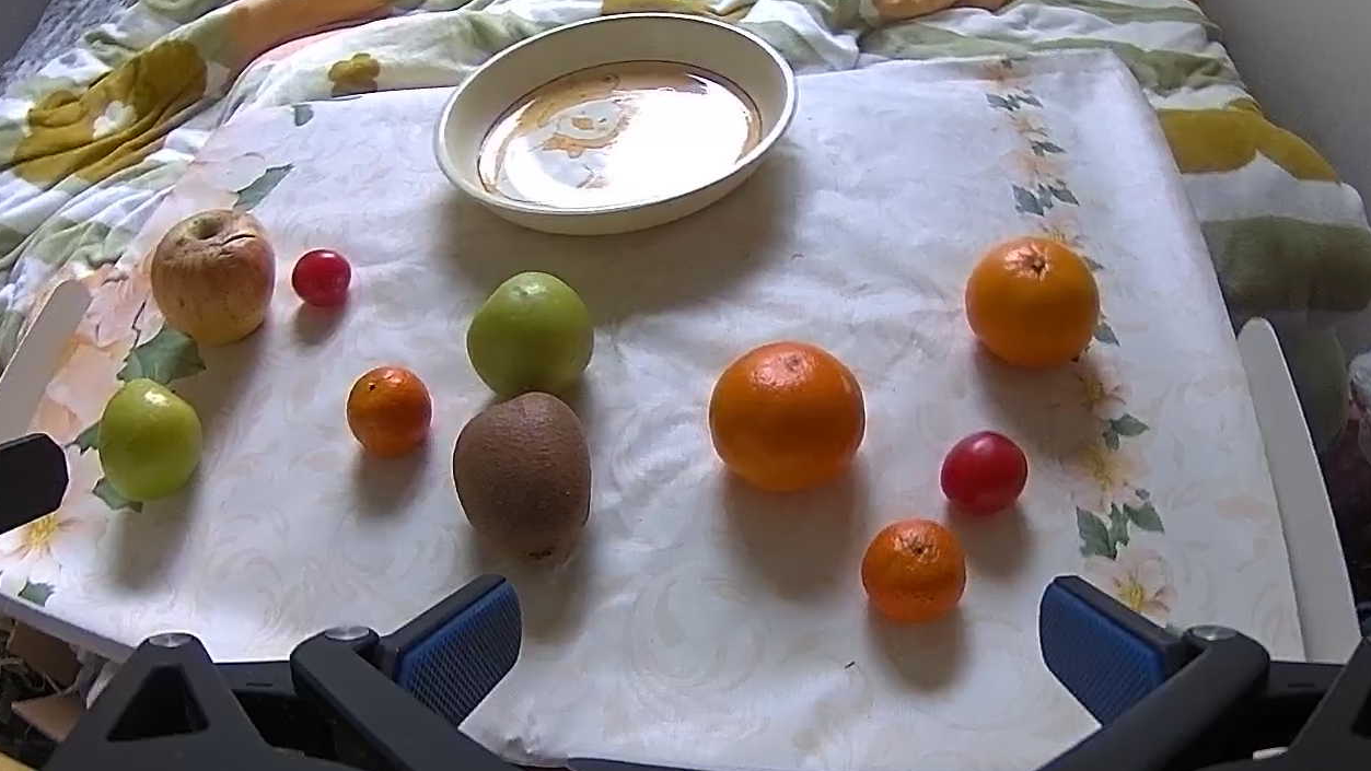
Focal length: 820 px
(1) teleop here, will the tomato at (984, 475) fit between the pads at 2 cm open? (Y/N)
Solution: N
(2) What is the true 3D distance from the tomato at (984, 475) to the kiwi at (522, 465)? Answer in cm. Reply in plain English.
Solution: It's about 16.1 cm.
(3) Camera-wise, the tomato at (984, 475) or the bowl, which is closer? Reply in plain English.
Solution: The tomato is the nearer one.
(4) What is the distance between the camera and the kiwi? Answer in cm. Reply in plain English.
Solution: Around 26.8 cm.
